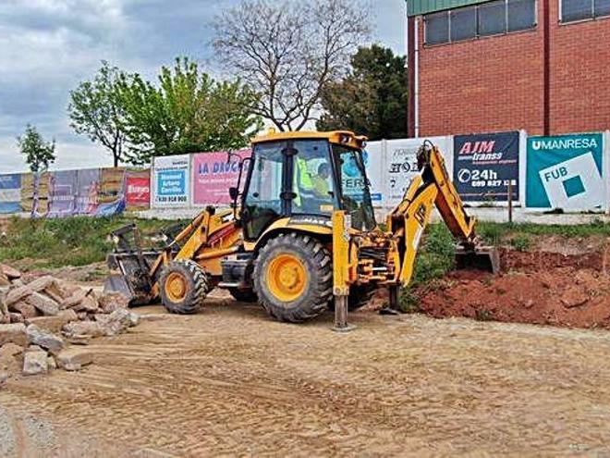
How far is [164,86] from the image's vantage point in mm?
38500

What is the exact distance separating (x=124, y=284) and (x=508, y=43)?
60.1 ft

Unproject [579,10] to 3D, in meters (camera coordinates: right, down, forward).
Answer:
(9.27, -7.38, 24.61)

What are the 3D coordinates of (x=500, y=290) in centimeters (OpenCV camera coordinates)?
(311, 98, 1160)

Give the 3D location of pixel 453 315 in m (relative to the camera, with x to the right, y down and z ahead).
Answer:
(2.34, 1.37, 11.51)

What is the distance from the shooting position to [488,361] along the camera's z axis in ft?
26.2

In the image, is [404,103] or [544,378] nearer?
[544,378]

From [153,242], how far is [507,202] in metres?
9.51

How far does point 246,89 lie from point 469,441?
2996cm

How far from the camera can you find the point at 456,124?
89.5 feet

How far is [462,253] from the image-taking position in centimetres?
1281

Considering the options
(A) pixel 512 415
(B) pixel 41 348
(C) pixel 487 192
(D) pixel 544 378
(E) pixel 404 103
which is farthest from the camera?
(E) pixel 404 103

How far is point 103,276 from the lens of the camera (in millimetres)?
20129

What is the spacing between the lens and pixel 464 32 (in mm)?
27096

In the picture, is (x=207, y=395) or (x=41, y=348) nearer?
(x=207, y=395)

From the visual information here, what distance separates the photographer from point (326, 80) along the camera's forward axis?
108 feet

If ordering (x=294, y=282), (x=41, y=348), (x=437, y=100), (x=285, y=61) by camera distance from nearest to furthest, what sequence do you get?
(x=41, y=348), (x=294, y=282), (x=437, y=100), (x=285, y=61)

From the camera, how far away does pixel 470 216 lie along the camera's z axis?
12481 millimetres

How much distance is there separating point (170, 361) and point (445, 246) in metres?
7.03

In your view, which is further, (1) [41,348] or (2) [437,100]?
(2) [437,100]

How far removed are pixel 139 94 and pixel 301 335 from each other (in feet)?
106

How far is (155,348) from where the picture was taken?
30.0 ft

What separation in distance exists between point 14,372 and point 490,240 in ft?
36.2
